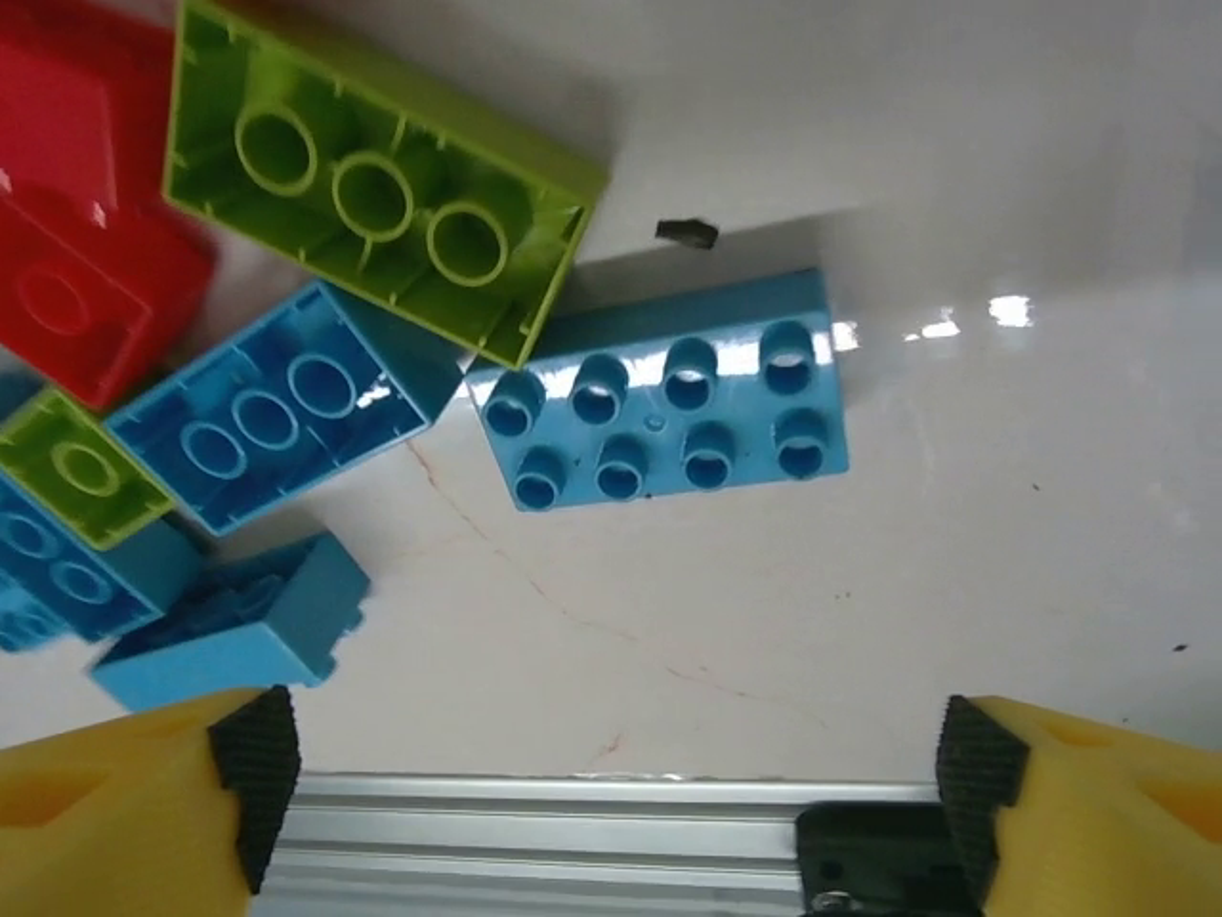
The width across the blue brick at column 707, row 390 works out to 3.5cm.
At its longest, the blue brick at column 707, row 390 measures roughly 6.0cm.
Measured point to point, the lime green lego at column 316, row 144 and the blue brick at column 707, row 390 are 7.1cm apart.
